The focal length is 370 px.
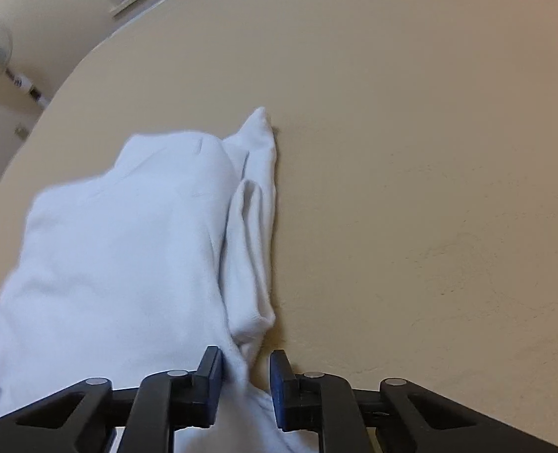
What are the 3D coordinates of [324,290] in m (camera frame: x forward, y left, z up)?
(0.197, -0.024, -0.034)

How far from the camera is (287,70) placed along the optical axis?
1.212 ft

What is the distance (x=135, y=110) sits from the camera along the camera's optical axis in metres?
0.505

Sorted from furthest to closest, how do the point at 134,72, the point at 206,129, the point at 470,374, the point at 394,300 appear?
the point at 134,72 → the point at 206,129 → the point at 394,300 → the point at 470,374

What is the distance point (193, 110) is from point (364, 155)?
9.33 inches

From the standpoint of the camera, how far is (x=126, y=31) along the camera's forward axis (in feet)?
3.696

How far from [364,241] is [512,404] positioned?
0.387 feet

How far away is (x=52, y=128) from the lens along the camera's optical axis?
0.769 meters

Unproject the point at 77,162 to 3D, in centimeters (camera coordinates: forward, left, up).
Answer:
(50.4, 30.1, 10.5)

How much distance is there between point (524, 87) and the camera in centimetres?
22.6

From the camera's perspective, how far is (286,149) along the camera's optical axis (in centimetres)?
28.5

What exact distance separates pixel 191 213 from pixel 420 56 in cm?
24.6

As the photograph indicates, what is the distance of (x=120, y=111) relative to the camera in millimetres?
541

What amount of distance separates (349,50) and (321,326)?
0.288m

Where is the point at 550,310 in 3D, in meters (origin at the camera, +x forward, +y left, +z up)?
(0.139, -0.129, -0.034)

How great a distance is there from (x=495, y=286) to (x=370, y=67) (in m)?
0.232

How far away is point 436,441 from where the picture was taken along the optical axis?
0.060m

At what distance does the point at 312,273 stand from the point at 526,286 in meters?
0.116

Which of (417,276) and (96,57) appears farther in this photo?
(96,57)

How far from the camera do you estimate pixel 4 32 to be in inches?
55.49

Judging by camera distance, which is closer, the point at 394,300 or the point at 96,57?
the point at 394,300

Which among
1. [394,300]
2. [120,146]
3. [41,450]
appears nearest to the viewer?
[41,450]
